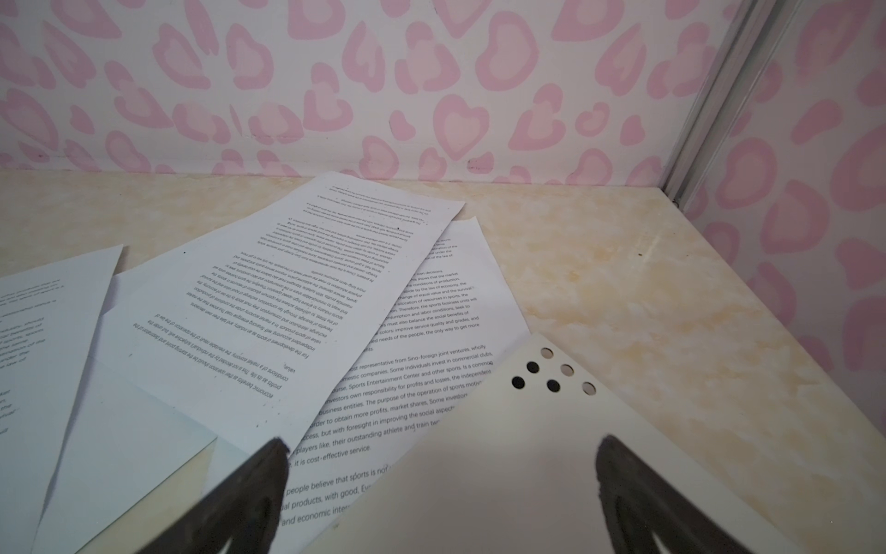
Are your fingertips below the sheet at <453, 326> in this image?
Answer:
yes
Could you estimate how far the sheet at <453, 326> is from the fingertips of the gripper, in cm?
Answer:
about 14.8cm
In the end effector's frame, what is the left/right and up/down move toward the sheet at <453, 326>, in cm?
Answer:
1.3cm right / 5.2cm down
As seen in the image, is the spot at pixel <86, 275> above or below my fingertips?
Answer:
above
